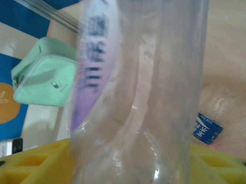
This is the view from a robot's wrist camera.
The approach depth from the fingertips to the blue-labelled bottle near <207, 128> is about 18.0 centimeters.
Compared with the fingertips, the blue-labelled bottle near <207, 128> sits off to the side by 17.6 centimeters right.
